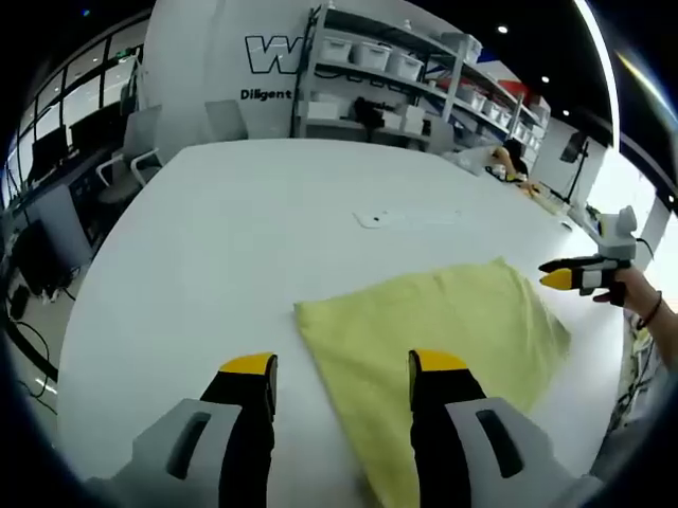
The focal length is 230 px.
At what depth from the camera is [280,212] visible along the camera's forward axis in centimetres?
34.3

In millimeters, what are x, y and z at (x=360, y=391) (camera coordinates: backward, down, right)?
(-151, 106, 13)

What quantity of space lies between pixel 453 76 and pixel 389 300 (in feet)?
8.675

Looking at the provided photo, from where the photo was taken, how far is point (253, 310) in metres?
0.202

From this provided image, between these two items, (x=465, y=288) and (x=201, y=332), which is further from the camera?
(x=465, y=288)

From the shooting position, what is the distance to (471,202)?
1.792 feet

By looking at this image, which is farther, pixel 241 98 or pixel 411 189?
pixel 241 98

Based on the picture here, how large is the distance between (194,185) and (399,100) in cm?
289.3

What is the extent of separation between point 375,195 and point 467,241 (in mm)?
205

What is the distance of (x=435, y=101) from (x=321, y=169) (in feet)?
9.651

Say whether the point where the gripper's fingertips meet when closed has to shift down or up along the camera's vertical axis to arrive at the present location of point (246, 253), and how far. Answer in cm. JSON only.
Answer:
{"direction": "up", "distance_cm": 5.2}

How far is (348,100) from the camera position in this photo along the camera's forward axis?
1908 millimetres

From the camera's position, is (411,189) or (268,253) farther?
(411,189)

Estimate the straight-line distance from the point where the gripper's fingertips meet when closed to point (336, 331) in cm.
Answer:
7.2

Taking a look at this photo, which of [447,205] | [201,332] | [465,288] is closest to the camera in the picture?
[201,332]

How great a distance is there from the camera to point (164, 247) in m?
0.239

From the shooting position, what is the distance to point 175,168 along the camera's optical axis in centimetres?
45.0

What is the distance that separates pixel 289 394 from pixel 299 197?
324 mm

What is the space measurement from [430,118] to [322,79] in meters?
1.238

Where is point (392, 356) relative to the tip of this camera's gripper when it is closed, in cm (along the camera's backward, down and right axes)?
(-5.6, 3.9, 4.5)

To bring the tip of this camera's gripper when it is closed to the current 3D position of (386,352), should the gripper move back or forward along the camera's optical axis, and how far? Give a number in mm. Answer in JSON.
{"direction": "forward", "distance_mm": 58}

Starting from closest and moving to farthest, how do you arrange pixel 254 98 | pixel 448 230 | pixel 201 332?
pixel 201 332 < pixel 448 230 < pixel 254 98

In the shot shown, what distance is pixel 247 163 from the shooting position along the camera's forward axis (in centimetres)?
50.0

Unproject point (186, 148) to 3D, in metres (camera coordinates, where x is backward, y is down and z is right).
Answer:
(-0.600, -0.385, -0.570)

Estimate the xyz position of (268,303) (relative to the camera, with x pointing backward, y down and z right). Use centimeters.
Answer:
(-21.2, 4.9, -7.5)

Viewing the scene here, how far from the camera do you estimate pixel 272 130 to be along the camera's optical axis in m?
2.050

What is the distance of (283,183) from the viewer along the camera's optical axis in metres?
0.425
